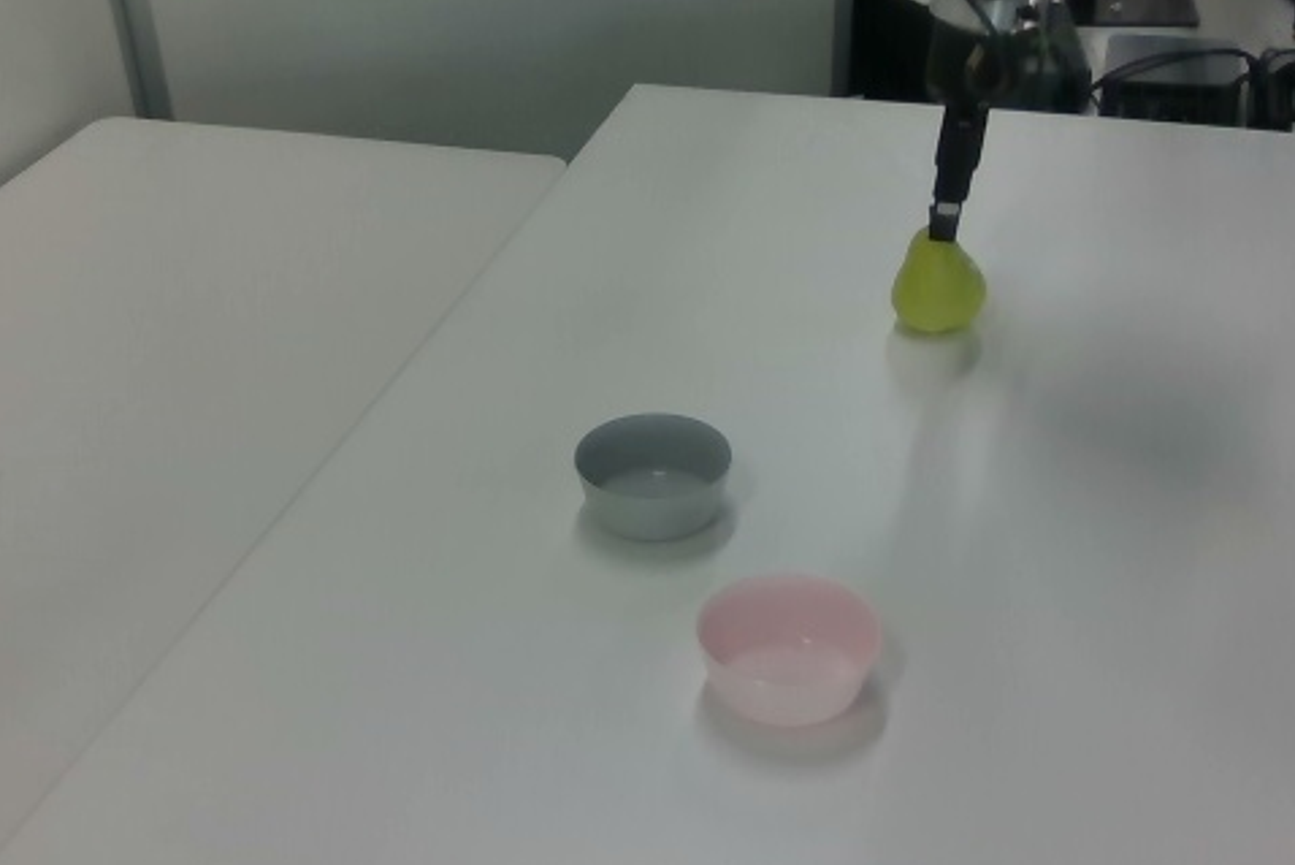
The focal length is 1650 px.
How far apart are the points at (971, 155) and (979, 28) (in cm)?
9.4
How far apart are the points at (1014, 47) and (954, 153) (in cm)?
8.9
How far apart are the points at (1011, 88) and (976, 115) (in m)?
0.033
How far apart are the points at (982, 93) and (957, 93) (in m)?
0.018
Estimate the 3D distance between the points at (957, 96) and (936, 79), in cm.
2.3
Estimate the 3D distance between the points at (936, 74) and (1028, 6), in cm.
8.5
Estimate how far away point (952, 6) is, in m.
1.252
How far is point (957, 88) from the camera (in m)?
1.283
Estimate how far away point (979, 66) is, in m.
1.269
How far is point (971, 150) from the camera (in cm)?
127.3
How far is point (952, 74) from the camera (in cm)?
128.1
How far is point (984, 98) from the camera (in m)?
1.282
